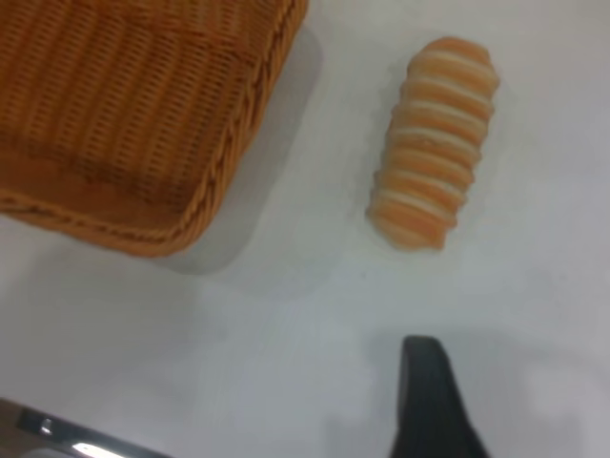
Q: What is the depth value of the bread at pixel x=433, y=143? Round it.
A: Looks like 37 cm.
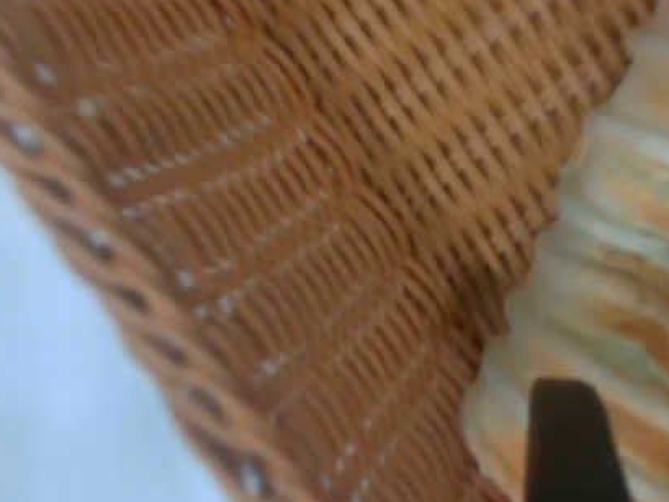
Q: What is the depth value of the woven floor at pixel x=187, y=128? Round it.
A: Looks like 23 cm.
